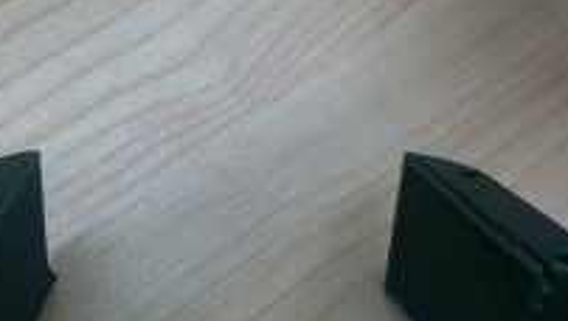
Q: Which object has the greater depth, the point at [434, 190] or the point at [504, 91]?
a. the point at [434, 190]
b. the point at [504, 91]
A: b
Q: Tell me the depth offset from the point at [7, 192] to the point at [105, 161]. No need to be exact.
A: 4cm
Q: Quick sanity check: the point at [532, 167] more than 5.6cm out from the camera?
a. No
b. Yes
A: b
